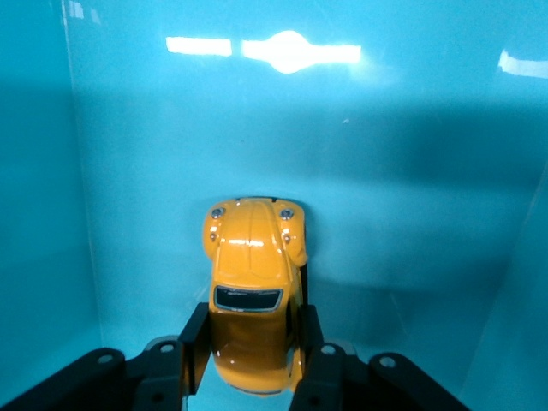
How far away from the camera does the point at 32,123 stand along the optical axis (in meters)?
0.14

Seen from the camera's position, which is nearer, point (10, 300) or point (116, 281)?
point (10, 300)

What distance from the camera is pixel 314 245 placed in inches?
6.52

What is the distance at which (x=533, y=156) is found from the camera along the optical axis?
133 mm

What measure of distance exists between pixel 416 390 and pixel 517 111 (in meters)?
0.11

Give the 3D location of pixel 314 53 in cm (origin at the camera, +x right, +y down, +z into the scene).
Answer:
(1.6, -6.5, 13.8)

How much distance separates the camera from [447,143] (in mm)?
138

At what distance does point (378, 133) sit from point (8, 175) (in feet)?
0.52

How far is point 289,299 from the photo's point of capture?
0.14 m

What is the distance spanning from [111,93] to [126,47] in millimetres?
23

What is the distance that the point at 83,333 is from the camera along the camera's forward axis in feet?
0.62

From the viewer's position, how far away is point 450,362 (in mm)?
169

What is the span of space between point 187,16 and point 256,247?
0.343 ft

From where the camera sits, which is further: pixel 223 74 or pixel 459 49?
pixel 223 74

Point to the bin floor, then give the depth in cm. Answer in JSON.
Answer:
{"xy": [412, 171], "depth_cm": 14.5}

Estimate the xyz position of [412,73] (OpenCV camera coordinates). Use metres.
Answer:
(0.055, -0.055, 0.133)

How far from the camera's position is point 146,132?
0.540 feet

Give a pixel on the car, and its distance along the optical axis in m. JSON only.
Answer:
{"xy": [252, 265], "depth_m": 0.136}

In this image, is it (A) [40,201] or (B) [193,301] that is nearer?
(A) [40,201]
